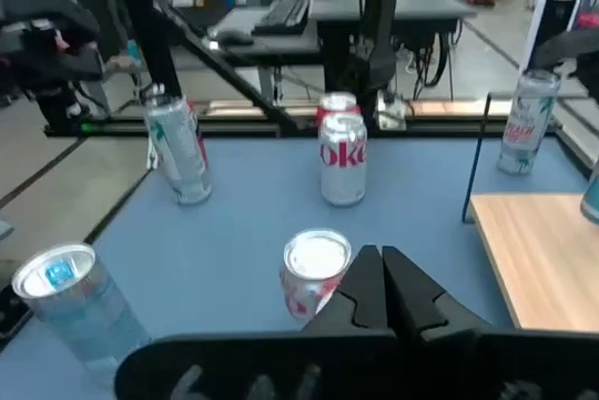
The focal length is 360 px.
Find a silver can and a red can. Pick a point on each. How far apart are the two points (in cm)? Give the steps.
Silver can: pixel (344, 132), depth ≈ 46.3 cm
Red can: pixel (338, 101), depth ≈ 51.4 cm
Gap in the image plane ≈ 5.5 cm
Depth gap = 51.4 - 46.3 = 5.1 cm
Straight-line distance = √(gap in the image plane² + depth gap²) = √(5.5² + 5.1²) = 7.5 cm
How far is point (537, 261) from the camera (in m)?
0.382
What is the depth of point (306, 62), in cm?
103.9
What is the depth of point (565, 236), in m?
0.411
